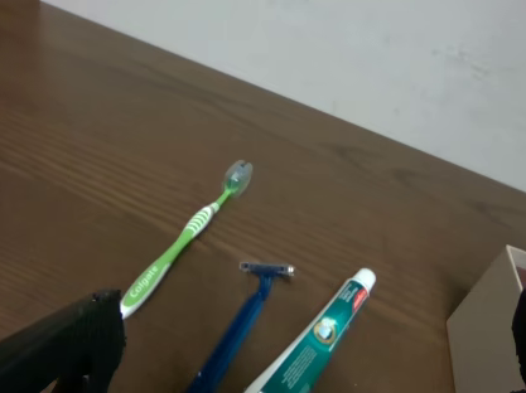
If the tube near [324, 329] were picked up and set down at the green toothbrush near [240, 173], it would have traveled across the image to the left.
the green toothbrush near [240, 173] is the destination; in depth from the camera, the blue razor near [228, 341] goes farther
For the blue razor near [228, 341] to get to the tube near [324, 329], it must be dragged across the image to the right.
